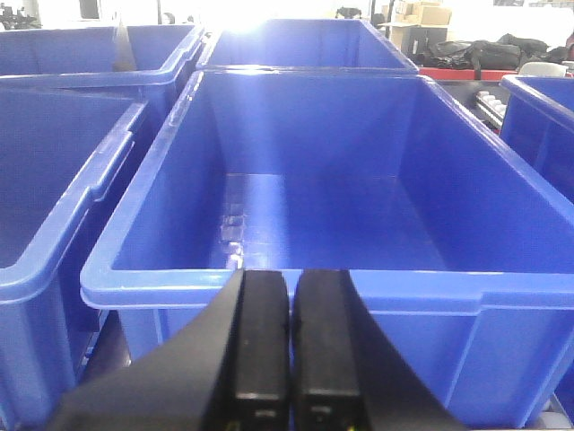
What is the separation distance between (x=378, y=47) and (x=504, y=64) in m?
1.941

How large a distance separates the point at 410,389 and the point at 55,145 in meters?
0.589

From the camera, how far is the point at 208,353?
0.078 metres

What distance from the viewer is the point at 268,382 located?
0.080m

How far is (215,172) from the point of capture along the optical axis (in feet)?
2.238

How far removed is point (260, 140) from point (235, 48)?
0.386 metres

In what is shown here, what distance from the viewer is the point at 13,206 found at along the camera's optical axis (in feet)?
1.988

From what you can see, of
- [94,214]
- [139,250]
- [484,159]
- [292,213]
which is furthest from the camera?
[292,213]

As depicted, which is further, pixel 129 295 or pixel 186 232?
pixel 186 232

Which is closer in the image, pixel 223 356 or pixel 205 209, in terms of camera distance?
pixel 223 356

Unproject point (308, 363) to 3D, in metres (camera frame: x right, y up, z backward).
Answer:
(0.006, -0.031, -0.081)

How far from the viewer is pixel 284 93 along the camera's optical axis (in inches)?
26.16

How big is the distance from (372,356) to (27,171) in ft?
1.999

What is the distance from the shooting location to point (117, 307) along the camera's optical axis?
0.853 ft

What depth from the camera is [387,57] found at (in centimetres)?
79.6

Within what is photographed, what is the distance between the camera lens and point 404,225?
61.3 centimetres

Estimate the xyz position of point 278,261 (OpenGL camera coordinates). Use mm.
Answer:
(3, -81, -544)

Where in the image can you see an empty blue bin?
[296, 284]
